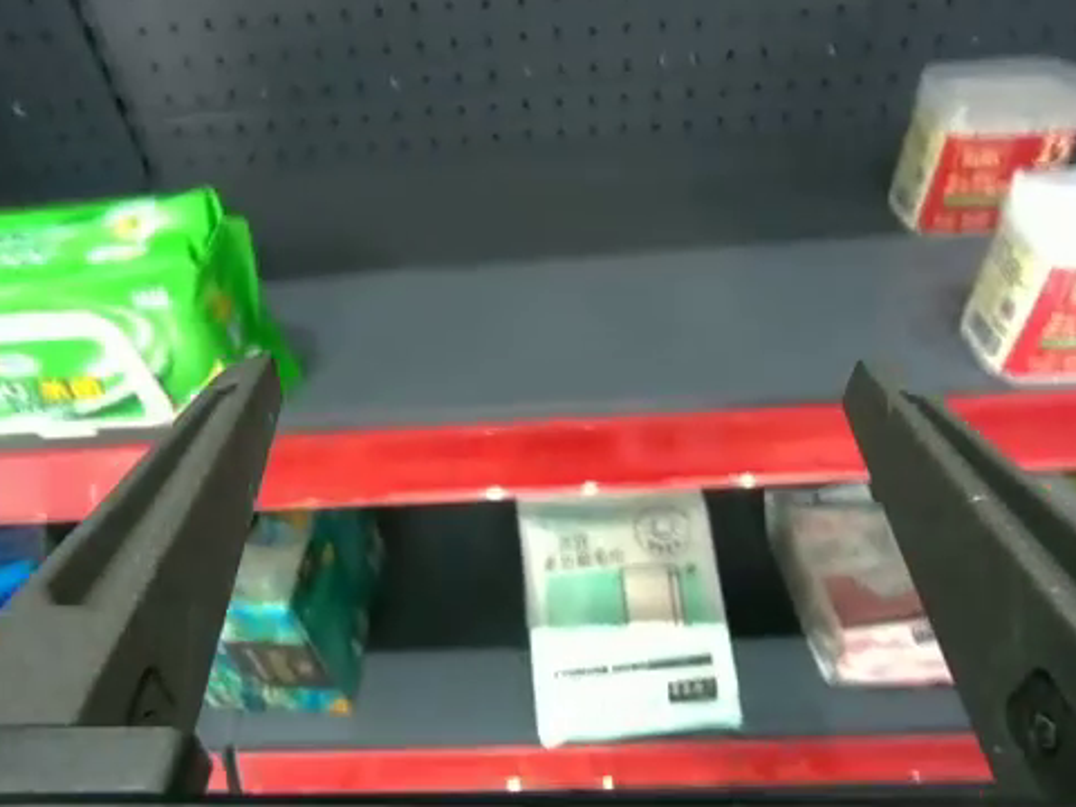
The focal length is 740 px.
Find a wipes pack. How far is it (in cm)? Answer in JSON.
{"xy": [48, 321], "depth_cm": 31.8}
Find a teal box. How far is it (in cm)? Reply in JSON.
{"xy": [297, 619], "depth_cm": 56.4}
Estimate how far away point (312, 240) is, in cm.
51.4
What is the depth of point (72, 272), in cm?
31.4
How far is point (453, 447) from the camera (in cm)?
37.0
